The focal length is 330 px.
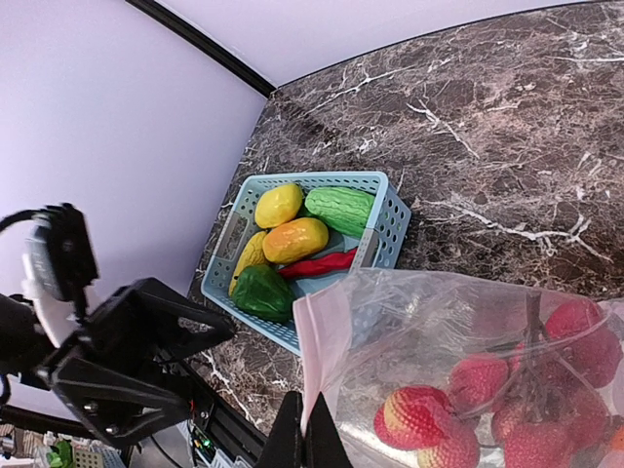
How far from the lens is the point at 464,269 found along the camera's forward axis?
1.058 ft

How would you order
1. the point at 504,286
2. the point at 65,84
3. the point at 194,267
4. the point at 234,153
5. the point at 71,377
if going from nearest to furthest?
the point at 71,377, the point at 504,286, the point at 65,84, the point at 194,267, the point at 234,153

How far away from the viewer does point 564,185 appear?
0.879ft

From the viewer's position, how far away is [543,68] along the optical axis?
1.042 feet

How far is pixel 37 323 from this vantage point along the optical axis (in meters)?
0.197

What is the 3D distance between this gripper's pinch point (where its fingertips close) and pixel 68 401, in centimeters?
15.0

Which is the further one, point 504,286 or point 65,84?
point 65,84

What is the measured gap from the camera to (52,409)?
1.809ft

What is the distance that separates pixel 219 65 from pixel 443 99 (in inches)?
24.64

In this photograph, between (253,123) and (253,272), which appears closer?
(253,272)

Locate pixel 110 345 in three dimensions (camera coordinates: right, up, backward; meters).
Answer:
(-0.125, -0.072, -0.185)

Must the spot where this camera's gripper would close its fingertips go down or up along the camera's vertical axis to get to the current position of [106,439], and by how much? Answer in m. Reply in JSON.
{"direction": "down", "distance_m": 0.073}

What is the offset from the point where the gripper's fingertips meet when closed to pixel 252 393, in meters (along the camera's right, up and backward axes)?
(-0.078, -0.190, -0.373)

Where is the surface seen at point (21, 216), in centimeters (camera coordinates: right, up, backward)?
(-17.5, 1.1, -15.7)

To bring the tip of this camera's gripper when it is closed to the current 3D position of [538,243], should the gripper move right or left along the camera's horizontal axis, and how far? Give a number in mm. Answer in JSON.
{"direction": "right", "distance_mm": 231}

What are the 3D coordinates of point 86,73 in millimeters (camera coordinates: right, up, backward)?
(-486, 360, -580)

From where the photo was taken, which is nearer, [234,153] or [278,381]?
[278,381]

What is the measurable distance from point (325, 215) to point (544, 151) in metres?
0.276

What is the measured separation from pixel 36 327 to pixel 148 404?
5.43 inches

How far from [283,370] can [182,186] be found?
513mm

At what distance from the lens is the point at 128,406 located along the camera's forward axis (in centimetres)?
16.4

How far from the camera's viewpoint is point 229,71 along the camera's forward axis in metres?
0.823

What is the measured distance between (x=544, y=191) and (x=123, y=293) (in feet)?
1.295

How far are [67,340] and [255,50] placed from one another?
78.3 centimetres

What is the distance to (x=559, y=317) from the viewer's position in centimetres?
23.0

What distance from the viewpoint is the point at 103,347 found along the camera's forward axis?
180 mm

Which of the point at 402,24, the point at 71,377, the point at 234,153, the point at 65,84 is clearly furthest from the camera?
the point at 234,153
